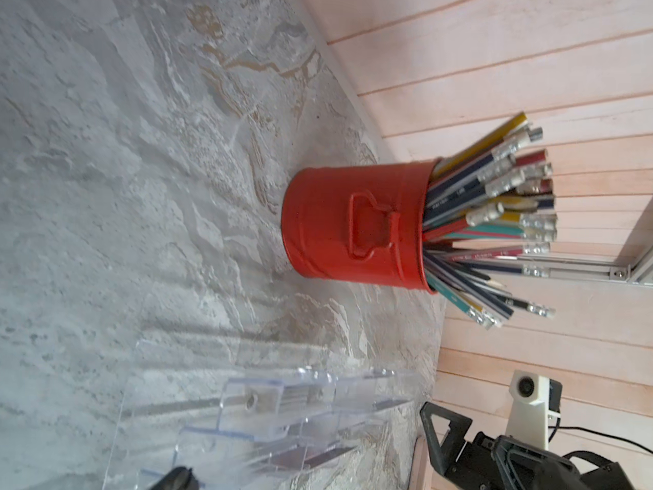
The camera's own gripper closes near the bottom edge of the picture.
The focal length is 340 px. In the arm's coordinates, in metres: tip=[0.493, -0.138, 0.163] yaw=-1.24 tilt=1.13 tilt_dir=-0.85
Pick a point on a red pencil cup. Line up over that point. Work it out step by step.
Red pencil cup: pixel (350, 212)
Spot straight below the gripper: (75, 385)
Error right in the picture ≈ 0.133 m
Error up in the picture ≈ 0.080 m
Picture right, in the arm's axes = (cos(yaw), sin(yaw)) = (cos(-1.24), sin(-1.24)) = (0.325, -0.946)
Picture up, in the arm's axes = (-sin(yaw), cos(yaw)) = (0.946, 0.325)
Move = error right · picture right + error up · picture up = 0.133 · (0.325, -0.946) + 0.080 · (0.946, 0.325) = (0.119, -0.100) m
Target = tip + move = (0.493, -0.138) + (0.119, -0.100) = (0.612, -0.238) m
Distance to move = √(0.119² + (-0.100)²) = 0.155 m
Lined up before the move (within 0.02 m)? 0.155 ≥ 0.02, so no
